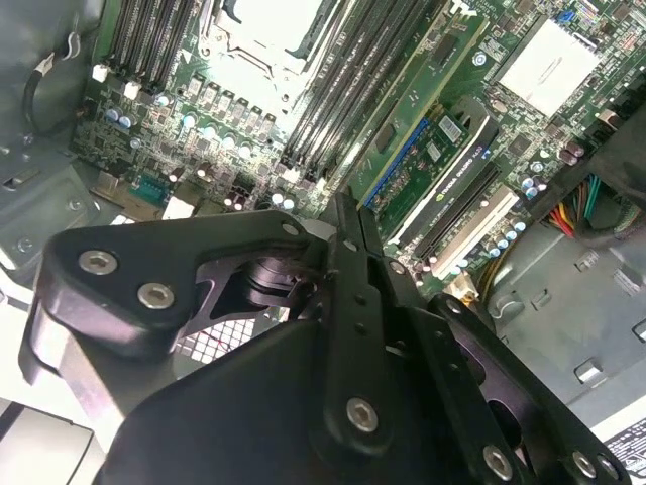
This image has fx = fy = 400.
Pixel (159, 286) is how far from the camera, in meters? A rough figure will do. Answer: approx. 0.08 m
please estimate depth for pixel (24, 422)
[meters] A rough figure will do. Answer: approx. 1.37 m
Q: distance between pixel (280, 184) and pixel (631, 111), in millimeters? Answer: approx. 235 mm
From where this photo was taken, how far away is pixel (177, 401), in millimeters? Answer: approx. 61 mm
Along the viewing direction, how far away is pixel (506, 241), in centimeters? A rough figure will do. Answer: approx. 31 cm
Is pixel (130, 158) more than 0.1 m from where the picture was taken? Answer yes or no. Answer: yes
